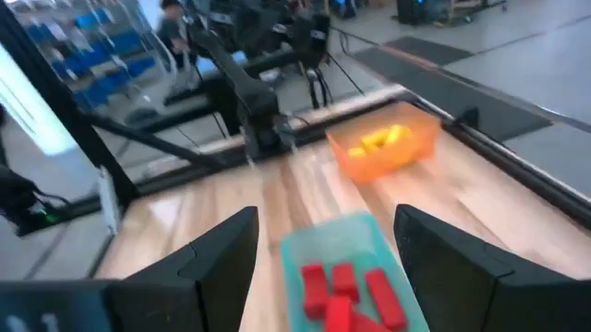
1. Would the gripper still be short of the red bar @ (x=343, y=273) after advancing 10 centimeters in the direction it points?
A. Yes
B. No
A
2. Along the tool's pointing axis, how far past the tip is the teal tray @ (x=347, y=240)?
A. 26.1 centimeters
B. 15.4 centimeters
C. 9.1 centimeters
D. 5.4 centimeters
A
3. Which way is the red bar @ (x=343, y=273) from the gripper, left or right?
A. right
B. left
A
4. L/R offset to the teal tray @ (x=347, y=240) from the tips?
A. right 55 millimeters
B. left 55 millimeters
A
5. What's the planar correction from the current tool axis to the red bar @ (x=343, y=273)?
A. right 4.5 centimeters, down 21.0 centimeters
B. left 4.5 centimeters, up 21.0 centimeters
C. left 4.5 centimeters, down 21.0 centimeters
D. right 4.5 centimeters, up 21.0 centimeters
A
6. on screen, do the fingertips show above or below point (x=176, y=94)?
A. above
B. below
B
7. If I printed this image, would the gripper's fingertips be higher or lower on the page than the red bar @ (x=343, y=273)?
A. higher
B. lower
A
